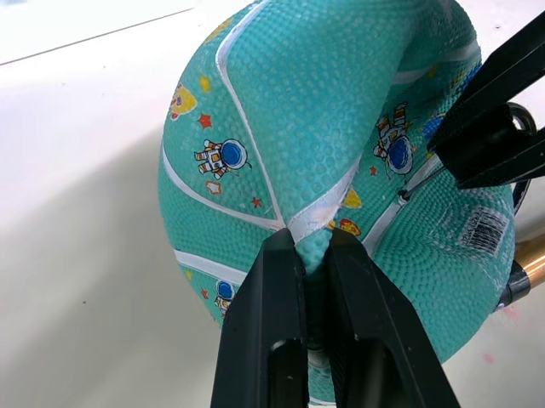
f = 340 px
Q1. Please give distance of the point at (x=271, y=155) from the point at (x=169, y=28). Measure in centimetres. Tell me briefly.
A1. They're about 35.3 cm apart.

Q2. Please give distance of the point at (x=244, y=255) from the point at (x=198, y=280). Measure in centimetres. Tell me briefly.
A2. They're about 3.1 cm apart.

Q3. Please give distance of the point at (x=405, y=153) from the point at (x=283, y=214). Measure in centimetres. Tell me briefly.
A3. They're about 8.3 cm apart.

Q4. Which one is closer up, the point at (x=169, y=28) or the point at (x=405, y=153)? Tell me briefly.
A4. The point at (x=405, y=153), by the look of it.

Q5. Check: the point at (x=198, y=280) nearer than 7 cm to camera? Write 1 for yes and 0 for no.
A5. 0

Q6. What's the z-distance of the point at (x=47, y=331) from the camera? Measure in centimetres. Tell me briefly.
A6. About 18.7 cm.

